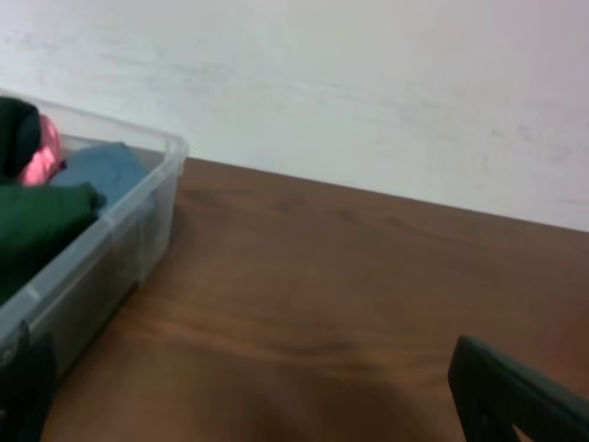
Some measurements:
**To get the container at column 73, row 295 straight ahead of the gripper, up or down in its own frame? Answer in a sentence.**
Move down.

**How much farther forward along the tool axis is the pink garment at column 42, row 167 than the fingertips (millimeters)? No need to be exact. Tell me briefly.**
297 mm forward.

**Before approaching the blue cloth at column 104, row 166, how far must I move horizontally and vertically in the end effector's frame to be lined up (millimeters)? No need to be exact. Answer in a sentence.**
It's 151 mm left and 46 mm down.

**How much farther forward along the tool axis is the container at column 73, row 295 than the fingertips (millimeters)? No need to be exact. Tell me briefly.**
174 mm forward.

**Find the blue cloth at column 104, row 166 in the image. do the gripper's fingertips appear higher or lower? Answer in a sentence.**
The gripper's fingertips are lower in the image.

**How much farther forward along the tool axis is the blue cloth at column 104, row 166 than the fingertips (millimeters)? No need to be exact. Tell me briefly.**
312 mm forward.

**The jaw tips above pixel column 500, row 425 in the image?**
Yes.

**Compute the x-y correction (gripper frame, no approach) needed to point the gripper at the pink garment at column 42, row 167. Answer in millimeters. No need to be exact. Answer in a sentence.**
Shift 206 mm left and 43 mm down.

